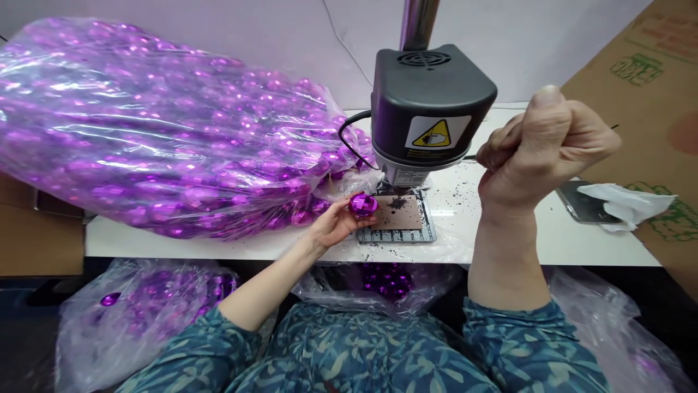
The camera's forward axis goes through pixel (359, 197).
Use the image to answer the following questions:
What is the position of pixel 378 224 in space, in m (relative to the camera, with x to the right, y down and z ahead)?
(0.043, 0.079, 0.385)

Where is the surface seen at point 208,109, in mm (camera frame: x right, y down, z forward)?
(-338, -260, 387)

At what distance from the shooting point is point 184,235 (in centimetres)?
30.8

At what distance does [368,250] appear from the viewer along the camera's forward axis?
0.387 m

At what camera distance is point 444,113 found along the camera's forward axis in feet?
0.361

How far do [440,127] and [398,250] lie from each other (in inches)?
13.57

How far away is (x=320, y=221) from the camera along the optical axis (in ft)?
0.997

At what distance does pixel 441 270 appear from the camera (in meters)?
0.563

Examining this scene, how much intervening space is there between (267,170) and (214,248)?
0.315 meters

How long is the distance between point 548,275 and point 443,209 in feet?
1.095

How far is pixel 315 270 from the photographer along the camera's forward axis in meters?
0.469

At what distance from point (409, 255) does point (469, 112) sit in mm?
357

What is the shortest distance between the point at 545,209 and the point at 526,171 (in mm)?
464

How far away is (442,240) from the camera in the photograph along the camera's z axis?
382mm

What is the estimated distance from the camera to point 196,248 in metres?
0.418

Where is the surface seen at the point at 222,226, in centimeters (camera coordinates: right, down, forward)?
(-24.6, 7.0, 31.2)

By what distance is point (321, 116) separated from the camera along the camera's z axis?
430 millimetres

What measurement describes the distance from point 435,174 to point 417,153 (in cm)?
39.8
